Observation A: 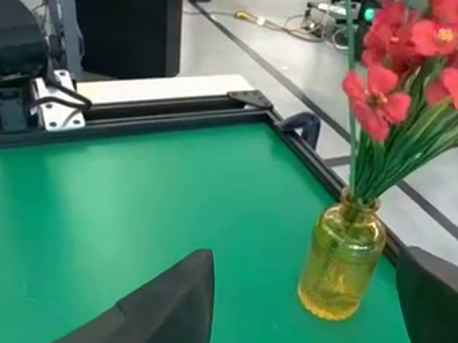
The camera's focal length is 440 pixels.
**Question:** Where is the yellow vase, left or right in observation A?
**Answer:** right

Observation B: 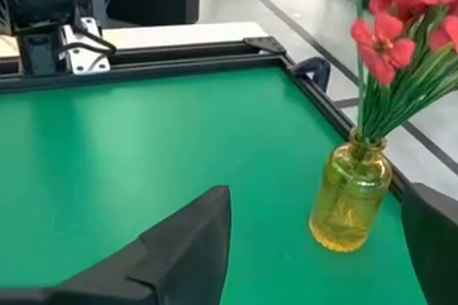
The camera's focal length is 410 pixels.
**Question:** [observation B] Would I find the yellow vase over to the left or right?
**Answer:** right

